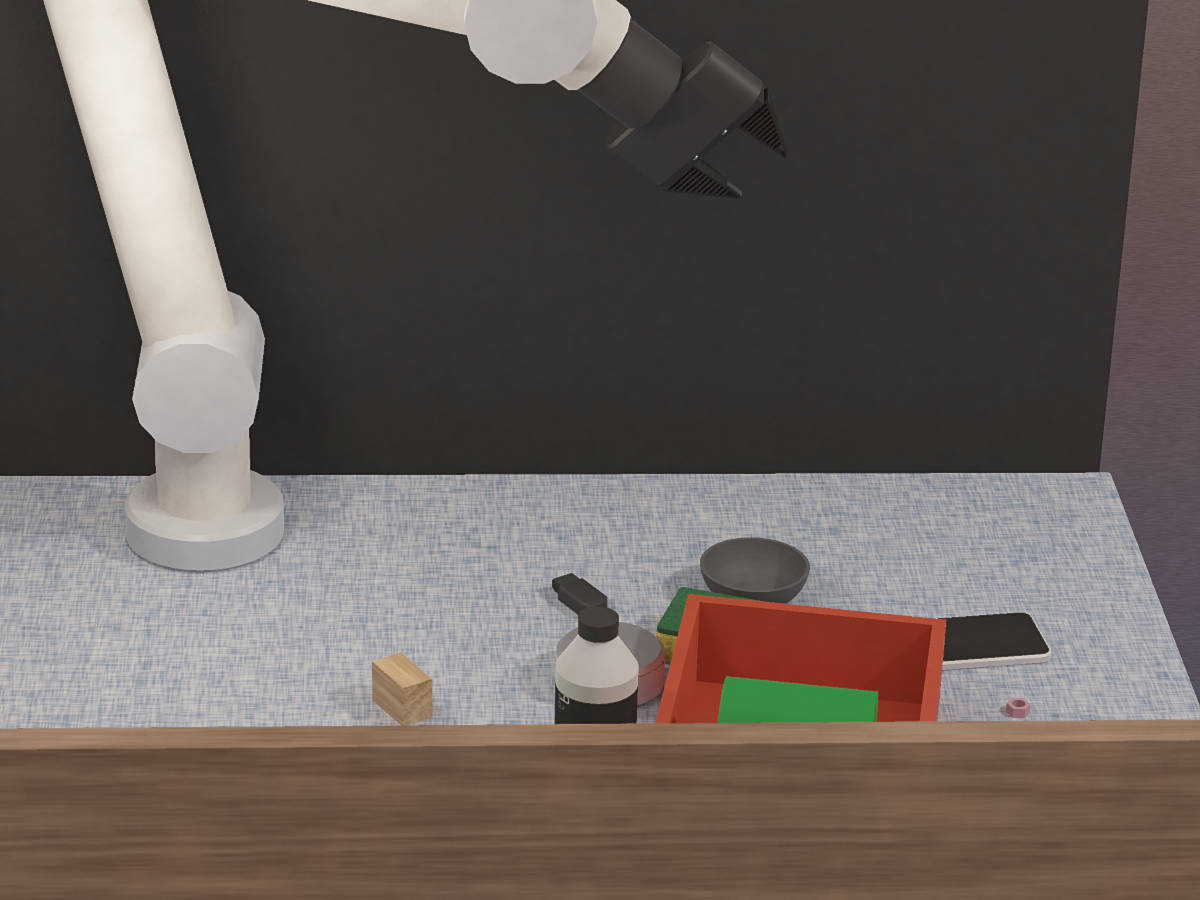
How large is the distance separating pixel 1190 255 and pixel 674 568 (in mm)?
3018

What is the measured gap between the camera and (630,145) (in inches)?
108.39

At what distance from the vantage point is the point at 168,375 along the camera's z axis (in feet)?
9.144

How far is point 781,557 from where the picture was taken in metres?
2.865

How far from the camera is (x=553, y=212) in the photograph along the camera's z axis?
9.872ft

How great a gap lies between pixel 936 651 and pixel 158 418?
2.156 ft

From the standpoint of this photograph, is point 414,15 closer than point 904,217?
Yes

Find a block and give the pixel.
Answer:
[402,689]

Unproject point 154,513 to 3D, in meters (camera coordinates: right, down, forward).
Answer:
(-0.368, 0.052, 2.878)

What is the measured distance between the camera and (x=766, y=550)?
287.0 centimetres

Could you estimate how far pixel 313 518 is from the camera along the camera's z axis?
9.675 feet

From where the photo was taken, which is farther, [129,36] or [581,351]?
[581,351]

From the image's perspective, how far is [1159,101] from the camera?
6328 millimetres

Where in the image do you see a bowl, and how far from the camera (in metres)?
(755, 569), 2.870 metres

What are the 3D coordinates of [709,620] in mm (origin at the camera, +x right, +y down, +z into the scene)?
(85, 132, 2700)

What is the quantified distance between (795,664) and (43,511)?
67.7 centimetres

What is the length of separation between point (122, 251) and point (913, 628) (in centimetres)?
69.3

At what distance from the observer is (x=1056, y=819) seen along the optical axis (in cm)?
182.9
